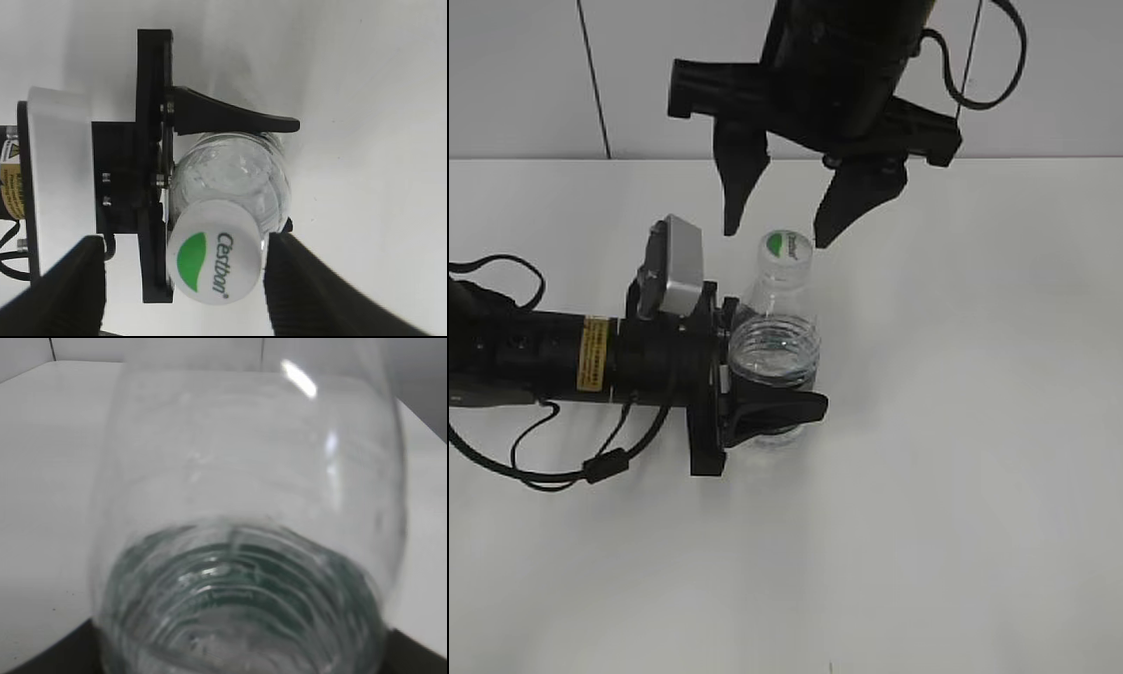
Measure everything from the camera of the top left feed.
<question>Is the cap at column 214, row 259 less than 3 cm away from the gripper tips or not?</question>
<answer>Yes.</answer>
